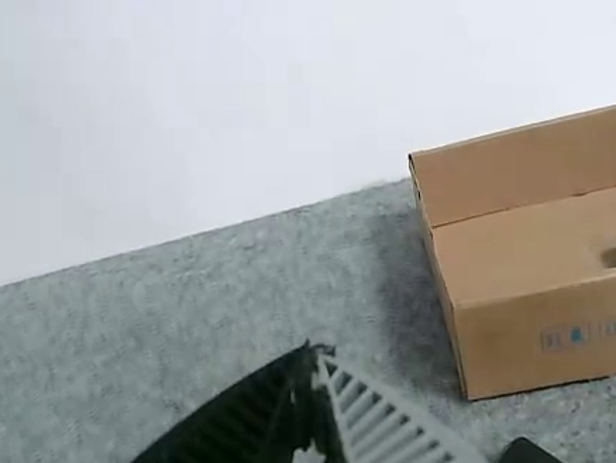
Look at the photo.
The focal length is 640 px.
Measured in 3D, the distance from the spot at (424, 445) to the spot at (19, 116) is 15.7 in.
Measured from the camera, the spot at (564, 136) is 13.8 in away.
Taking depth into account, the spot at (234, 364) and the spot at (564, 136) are 8.6 in apart.
